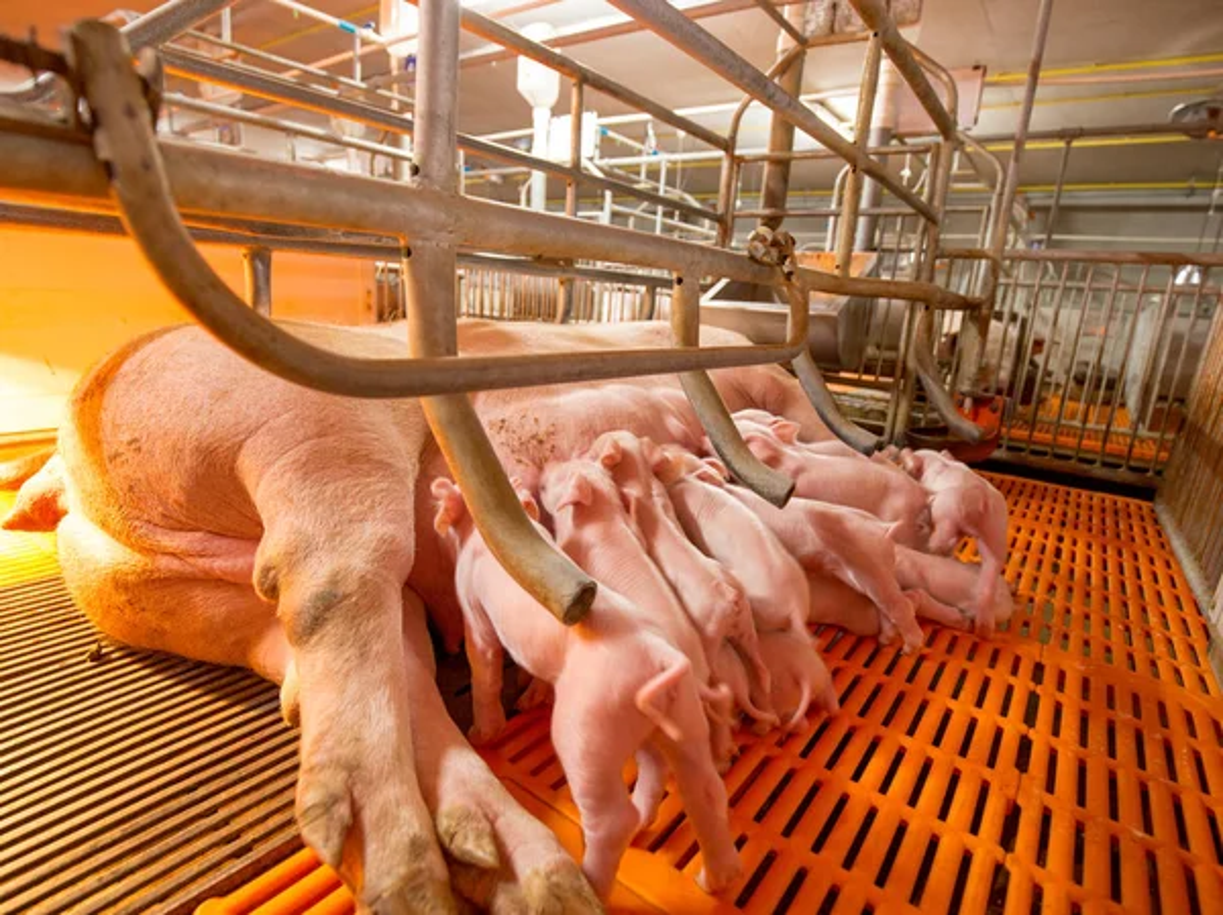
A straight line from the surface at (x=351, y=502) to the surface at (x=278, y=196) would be 25.1 cm long.
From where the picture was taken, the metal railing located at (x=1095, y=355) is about 199.5 cm away.
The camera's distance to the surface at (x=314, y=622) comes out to 55.2 cm.
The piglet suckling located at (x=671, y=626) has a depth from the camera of 59.4 cm.
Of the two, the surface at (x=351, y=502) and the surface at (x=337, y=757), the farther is the surface at (x=351, y=502).
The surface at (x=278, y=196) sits 41.5 cm from the camera.
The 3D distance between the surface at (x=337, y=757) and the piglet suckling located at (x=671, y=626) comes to 24.2 cm.
